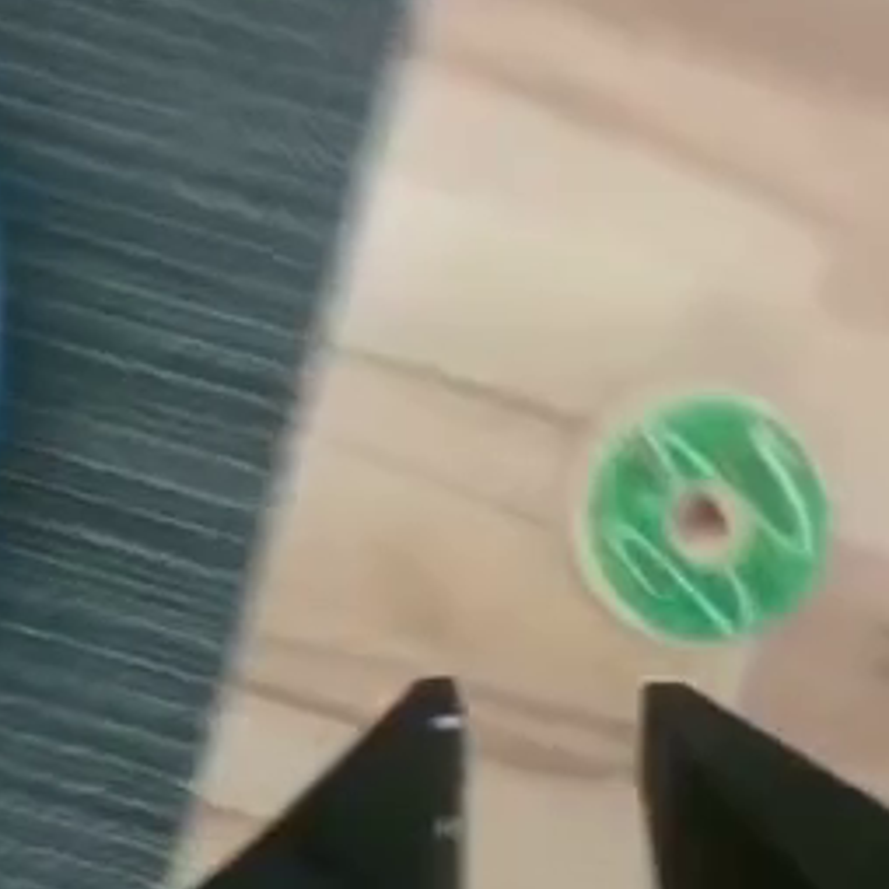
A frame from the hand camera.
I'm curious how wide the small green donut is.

2.0 inches

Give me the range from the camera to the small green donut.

9.0 inches

